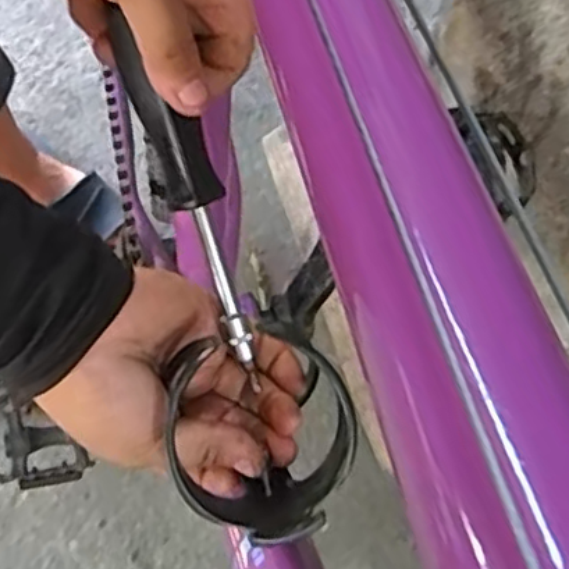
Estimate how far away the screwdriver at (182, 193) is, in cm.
32.2
